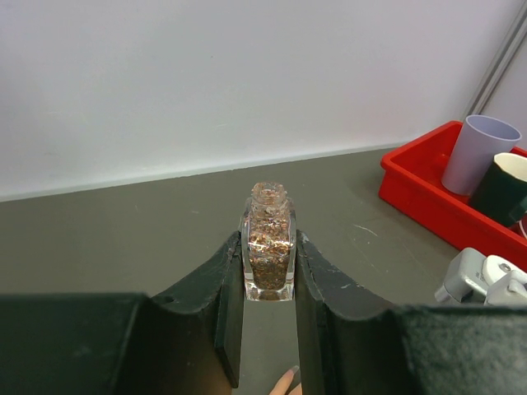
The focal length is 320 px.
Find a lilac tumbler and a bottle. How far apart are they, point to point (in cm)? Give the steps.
Lilac tumbler: pixel (486, 136), depth: about 51.4 cm
Bottle: pixel (268, 221), depth: about 12.1 cm
Gap across the image: about 36.9 cm
Depth gap = 51.4 - 12.1 = 39.3 cm
Distance = sqrt(gap across the image^2 + depth gap^2) = sqrt(36.9^2 + 39.3^2) = 53.9 cm
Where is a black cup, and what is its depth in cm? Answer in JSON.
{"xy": [500, 195], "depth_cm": 47.7}
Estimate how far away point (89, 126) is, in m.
0.48
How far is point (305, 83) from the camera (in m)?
0.58
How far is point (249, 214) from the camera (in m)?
0.12
